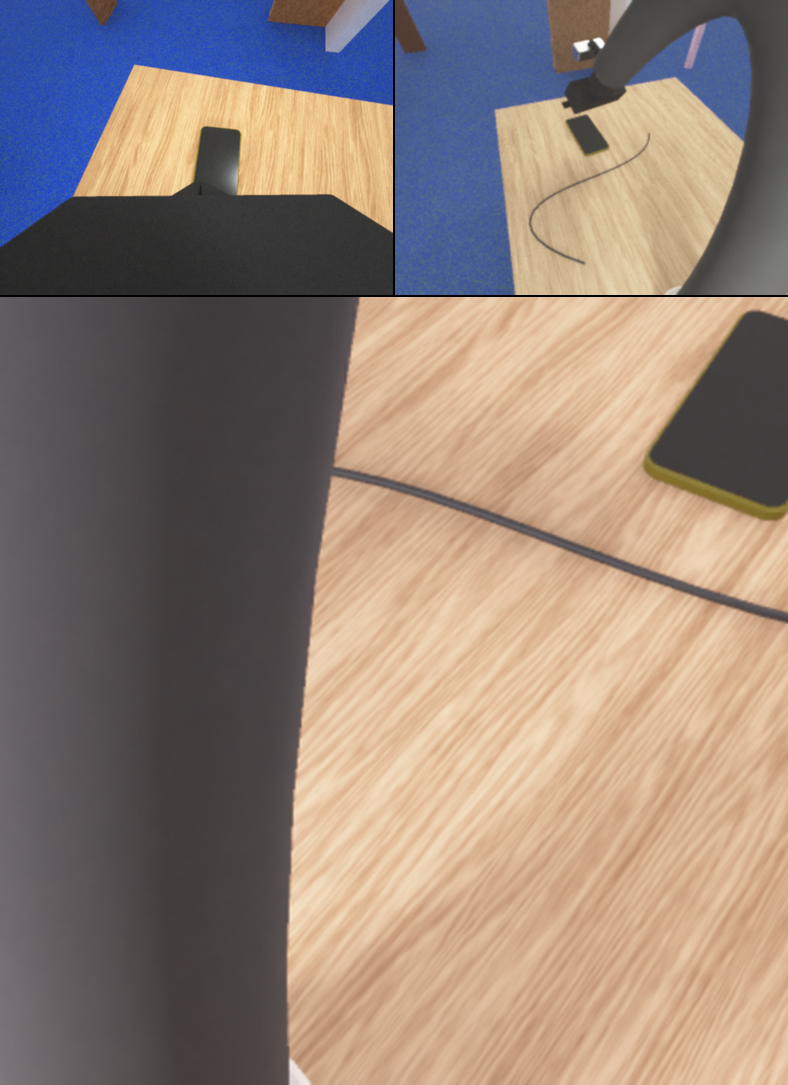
Identify the one closer to the camera: pixel (226, 16) or pixel (363, 185).
pixel (363, 185)

Can you tell how far the phone seen at (218, 158) is from the camera?
~234 millimetres

As seen in the photo, which lies farther from the camera: pixel (63, 99) or pixel (136, 173)?
pixel (63, 99)

Pixel (65, 144) and pixel (94, 16): which of them is farther from the lens?
pixel (94, 16)

What's the range from the camera to pixel (180, 54)?
~1230 millimetres

What is the Euclidean distance between pixel (65, 144) and the phone seen at (218, 158)?
~1273 millimetres

